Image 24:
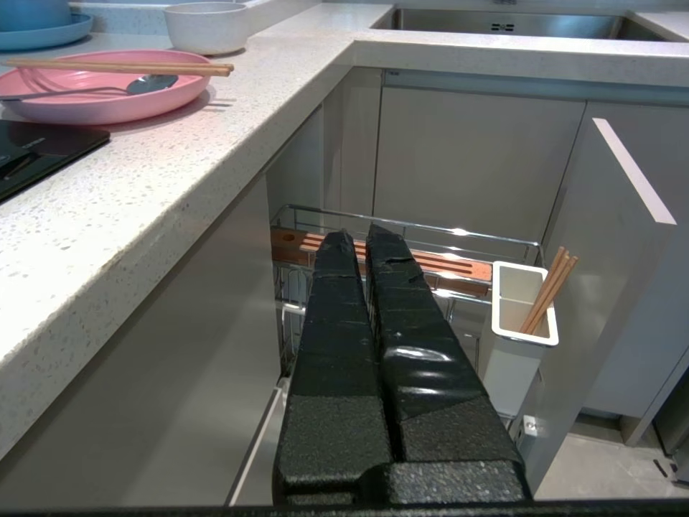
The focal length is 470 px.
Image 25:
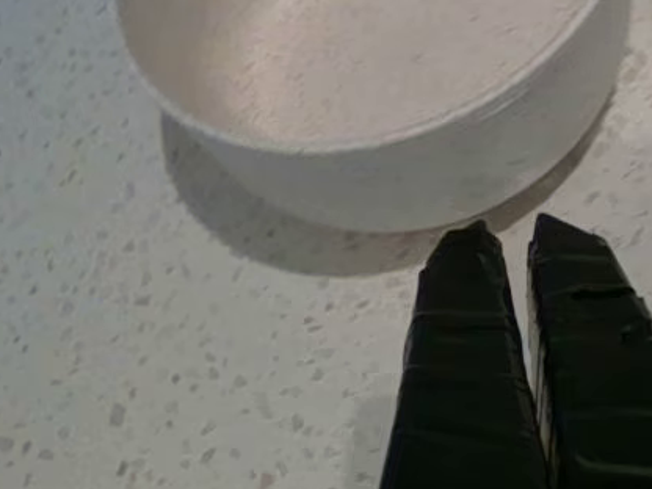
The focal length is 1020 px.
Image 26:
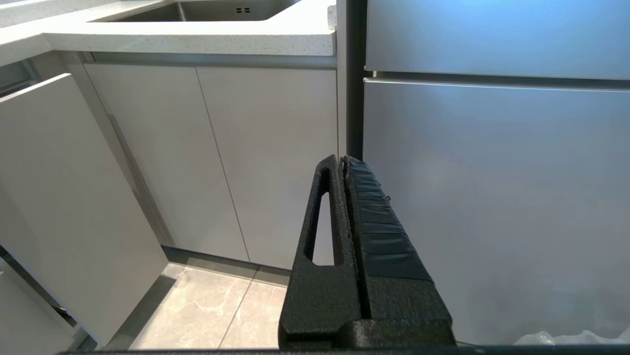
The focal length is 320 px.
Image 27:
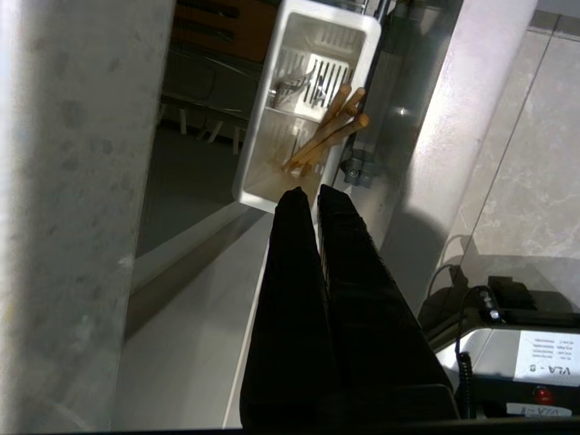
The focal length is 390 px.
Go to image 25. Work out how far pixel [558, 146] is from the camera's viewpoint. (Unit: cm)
Around 22.2 cm.

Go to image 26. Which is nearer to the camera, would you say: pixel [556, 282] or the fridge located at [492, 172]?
The fridge located at [492, 172], by the look of it.

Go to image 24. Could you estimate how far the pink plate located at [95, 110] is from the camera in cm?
36.3 cm.

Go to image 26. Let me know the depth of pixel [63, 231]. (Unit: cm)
Close to 69.2 cm.

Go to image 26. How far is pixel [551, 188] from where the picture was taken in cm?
Somewhere near 49.5 cm.

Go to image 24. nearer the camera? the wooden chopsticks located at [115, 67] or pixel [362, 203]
Looks like the wooden chopsticks located at [115, 67].

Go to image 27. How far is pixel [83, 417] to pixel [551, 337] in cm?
Just about 72.9 cm.

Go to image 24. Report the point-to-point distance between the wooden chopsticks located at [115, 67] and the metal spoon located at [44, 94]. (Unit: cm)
Straight line: 7.9 cm.

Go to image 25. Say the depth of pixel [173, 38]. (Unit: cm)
The depth is 25.5 cm.

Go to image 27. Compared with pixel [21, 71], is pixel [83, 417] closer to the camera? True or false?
False

